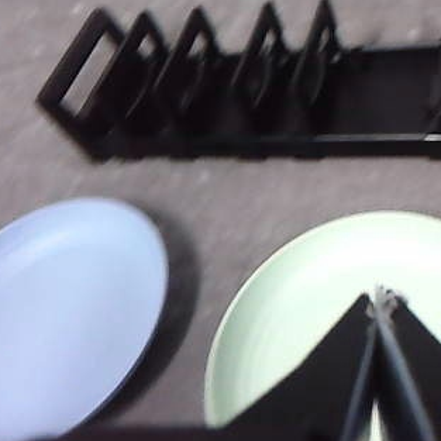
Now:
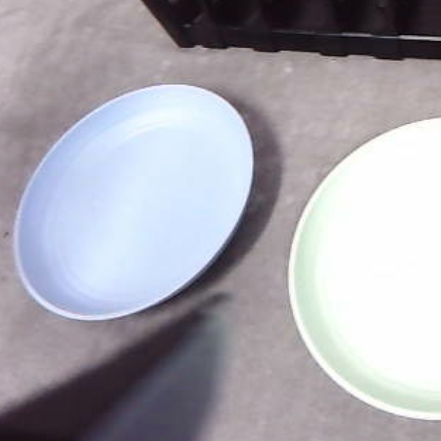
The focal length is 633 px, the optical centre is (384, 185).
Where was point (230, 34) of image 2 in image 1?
[143, 146]
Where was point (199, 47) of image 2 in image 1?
[112, 161]
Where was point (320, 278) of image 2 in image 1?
[241, 395]
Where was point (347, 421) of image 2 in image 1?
out of view
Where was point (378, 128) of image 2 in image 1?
[298, 230]
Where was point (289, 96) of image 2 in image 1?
[206, 204]
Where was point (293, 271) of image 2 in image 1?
[210, 390]
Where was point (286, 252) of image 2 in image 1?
[204, 370]
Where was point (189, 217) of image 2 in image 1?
[97, 341]
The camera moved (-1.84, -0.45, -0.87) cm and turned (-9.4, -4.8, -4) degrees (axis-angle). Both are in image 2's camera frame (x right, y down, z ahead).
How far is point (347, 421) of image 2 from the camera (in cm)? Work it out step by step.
Same point in image 1: out of view, so can't triangulate
Estimated depth: about 38.5 cm
